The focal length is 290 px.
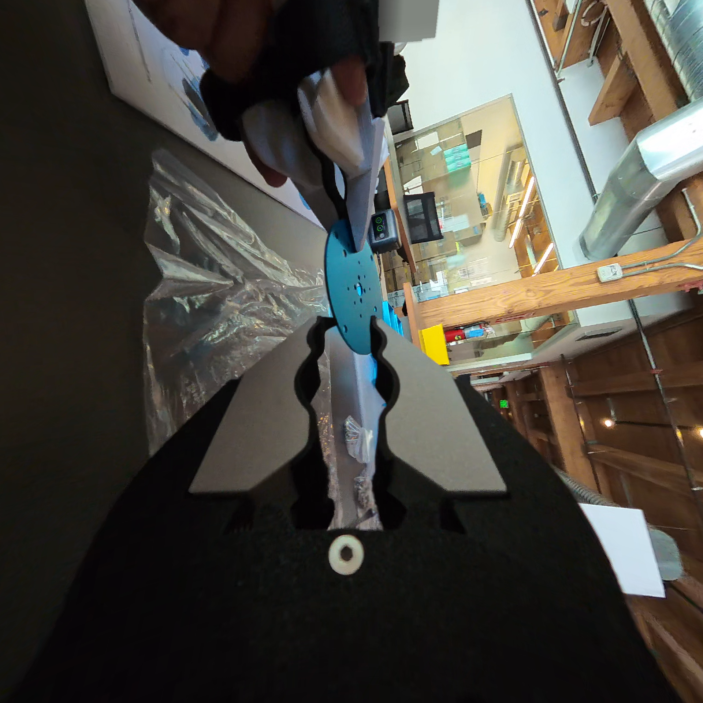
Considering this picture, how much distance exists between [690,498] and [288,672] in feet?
18.60

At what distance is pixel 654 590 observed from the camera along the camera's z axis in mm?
906

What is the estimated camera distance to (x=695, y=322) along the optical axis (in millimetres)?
3190

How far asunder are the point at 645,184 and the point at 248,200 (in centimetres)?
322.3

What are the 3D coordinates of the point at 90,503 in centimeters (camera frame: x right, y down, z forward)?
(-8.2, 4.7, 9.2)

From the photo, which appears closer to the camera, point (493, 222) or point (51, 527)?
point (51, 527)

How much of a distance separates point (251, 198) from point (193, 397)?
0.504ft

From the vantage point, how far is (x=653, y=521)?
420.0cm

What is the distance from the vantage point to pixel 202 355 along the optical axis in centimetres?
14.5

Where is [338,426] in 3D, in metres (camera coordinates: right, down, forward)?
(-0.013, 0.073, 0.288)

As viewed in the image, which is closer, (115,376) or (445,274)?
(115,376)

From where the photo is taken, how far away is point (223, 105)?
0.437ft

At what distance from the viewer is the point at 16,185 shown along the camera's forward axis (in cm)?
9.0

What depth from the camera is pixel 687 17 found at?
198.5 cm

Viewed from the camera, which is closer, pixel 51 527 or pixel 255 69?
pixel 51 527

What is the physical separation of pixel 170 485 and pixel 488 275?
475.3 cm

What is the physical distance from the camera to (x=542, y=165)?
394.7 cm
